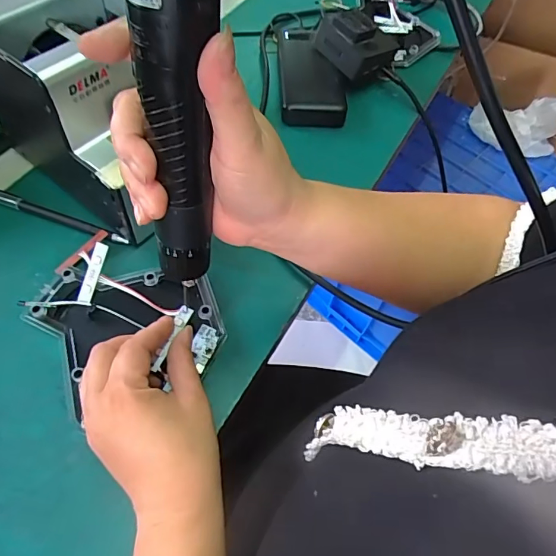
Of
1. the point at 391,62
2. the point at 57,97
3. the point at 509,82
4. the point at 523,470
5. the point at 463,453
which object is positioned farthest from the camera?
the point at 509,82

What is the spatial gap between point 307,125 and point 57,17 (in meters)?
0.27

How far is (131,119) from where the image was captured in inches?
9.43

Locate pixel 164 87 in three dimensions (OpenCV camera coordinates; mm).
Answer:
(-51, -86, 207)

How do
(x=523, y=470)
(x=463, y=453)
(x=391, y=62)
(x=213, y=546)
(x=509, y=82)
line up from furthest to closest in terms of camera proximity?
(x=509, y=82) → (x=391, y=62) → (x=213, y=546) → (x=463, y=453) → (x=523, y=470)

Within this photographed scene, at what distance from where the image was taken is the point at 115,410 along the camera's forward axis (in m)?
0.27

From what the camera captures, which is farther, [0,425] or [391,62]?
[391,62]

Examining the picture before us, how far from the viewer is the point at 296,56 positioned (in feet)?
1.87

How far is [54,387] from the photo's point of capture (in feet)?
1.16

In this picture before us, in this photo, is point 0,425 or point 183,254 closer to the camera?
point 183,254

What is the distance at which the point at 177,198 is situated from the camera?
0.25 metres

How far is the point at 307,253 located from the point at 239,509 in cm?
26.0

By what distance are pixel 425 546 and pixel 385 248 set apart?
0.18 metres

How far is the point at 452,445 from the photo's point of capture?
0.18 m

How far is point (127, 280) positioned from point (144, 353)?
4.52 inches

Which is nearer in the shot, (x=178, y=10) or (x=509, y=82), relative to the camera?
(x=178, y=10)

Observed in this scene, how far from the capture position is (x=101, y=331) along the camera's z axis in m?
0.37

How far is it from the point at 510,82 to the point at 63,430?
1.41 meters

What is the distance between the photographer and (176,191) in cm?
25.1

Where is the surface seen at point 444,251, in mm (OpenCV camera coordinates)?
(115, -18, 319)

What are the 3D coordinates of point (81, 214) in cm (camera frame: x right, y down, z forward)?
(-18.8, -6.0, 43.8)

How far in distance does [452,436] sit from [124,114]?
8.55 inches

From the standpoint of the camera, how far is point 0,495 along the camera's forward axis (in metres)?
0.32
